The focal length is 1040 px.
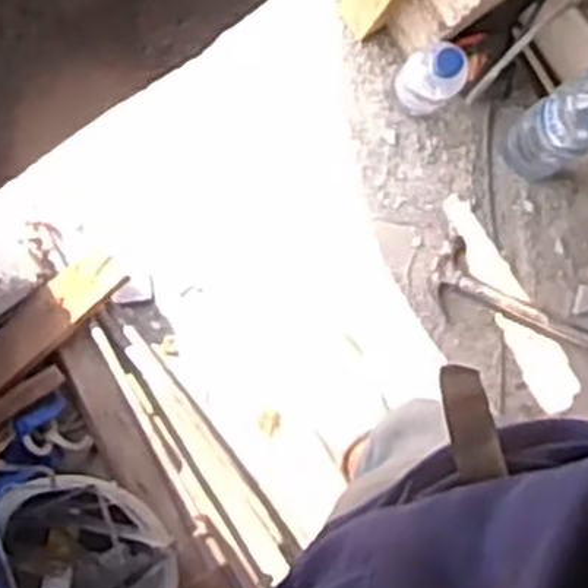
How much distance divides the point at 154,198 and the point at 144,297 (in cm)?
13.1

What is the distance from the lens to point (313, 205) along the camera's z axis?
137.8 centimetres

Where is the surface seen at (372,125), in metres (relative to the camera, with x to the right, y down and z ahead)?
(0.101, -0.220, 1.359)

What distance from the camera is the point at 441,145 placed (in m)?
1.369

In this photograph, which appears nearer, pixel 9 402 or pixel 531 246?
pixel 9 402

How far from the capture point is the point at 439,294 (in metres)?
1.366

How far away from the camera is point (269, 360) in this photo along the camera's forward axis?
1.385 m

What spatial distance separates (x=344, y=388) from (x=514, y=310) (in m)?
0.245

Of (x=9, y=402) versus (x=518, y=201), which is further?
(x=518, y=201)

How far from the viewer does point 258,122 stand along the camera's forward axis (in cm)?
135.8

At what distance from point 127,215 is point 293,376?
1.000 ft

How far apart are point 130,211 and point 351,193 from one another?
29.1 centimetres

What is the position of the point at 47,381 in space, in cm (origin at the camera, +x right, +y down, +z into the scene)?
(-29.9, 10.5, 124.6)

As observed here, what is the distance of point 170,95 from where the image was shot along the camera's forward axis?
1.342 m

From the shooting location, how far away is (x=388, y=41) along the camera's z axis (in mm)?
1351

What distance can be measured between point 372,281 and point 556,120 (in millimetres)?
323

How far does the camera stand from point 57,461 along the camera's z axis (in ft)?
4.309

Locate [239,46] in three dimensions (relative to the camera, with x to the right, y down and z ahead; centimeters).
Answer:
(-7.1, -31.8, 133.3)

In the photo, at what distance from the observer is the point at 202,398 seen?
1367mm

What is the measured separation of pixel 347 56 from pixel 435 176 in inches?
7.58
